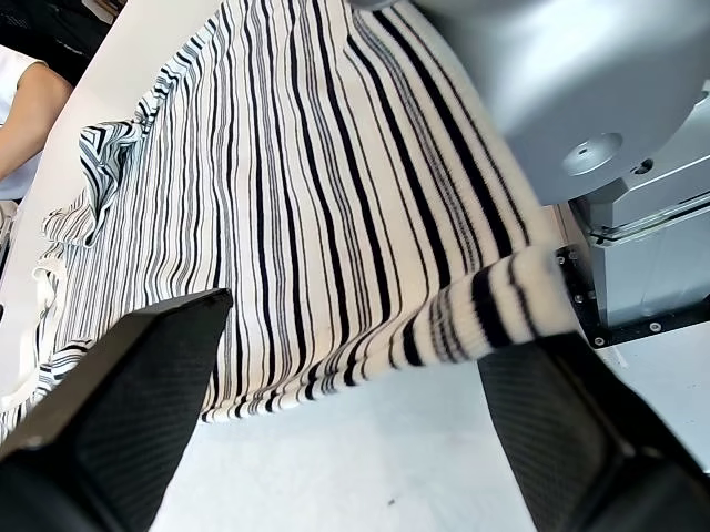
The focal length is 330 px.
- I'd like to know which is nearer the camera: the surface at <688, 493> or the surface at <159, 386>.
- The surface at <688, 493>
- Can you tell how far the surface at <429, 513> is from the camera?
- ~14.6 cm
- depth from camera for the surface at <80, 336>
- ~27.8 cm
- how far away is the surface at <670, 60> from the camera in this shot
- ~6.8 cm
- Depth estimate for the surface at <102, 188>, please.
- ~34.0 cm
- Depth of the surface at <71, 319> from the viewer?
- ~30.2 cm
